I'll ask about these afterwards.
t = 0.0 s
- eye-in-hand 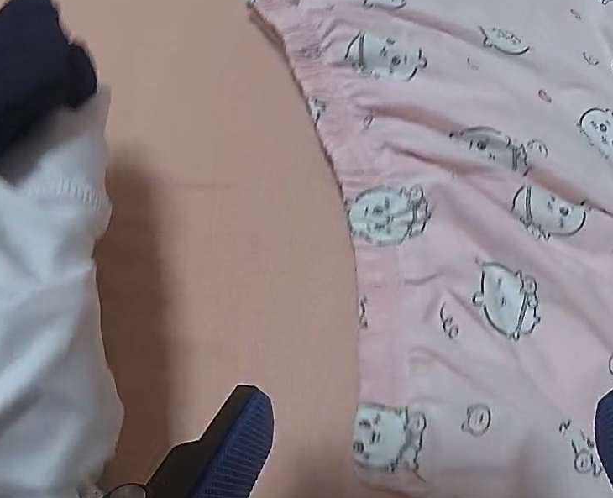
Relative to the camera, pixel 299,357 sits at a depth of 21.1 centimetres.
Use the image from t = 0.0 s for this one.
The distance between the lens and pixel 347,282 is 22.3 centimetres.
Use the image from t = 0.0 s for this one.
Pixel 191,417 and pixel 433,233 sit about 13.1 centimetres from each other.
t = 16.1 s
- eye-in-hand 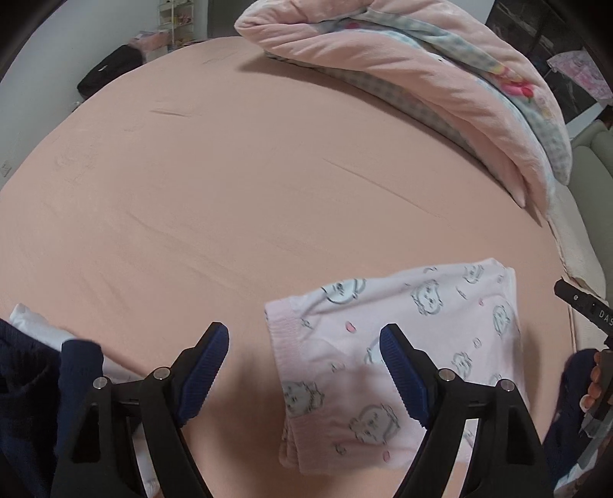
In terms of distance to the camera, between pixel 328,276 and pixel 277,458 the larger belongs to pixel 328,276.
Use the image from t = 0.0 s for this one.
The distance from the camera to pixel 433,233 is 22.2 centimetres.
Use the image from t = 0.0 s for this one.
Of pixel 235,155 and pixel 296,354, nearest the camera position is pixel 296,354.
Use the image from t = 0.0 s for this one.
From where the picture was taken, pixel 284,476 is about 19.1 centimetres away.
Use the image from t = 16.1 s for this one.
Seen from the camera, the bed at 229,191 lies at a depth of 25.6 centimetres.
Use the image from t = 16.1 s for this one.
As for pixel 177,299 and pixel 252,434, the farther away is pixel 177,299.
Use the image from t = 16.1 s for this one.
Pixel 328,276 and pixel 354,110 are 38.6 centimetres apart.
